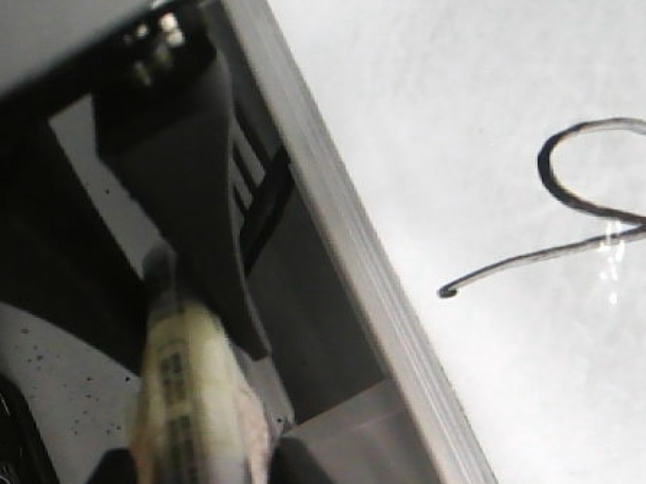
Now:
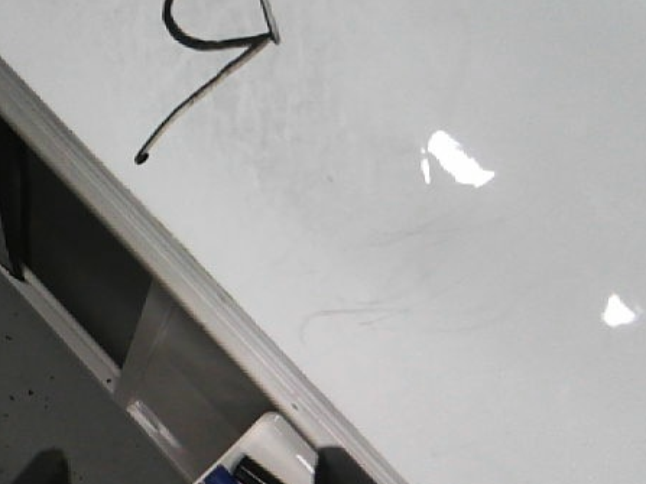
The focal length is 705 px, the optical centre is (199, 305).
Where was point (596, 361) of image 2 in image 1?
out of view
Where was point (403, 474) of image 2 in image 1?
out of view
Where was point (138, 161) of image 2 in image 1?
[441, 294]
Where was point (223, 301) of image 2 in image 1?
[485, 481]
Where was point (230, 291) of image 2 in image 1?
[498, 474]
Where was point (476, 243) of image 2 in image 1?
out of view
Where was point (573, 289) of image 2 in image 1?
out of view
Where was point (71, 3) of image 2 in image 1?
[431, 105]
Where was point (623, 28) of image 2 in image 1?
out of view
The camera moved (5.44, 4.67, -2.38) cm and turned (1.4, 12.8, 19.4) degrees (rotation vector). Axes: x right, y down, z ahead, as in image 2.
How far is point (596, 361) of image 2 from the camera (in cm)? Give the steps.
Same point in image 1: out of view, so can't triangulate
Depth ≈ 25.9 cm
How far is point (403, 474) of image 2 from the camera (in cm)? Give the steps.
Same point in image 1: out of view, so can't triangulate
Depth ≈ 30.0 cm
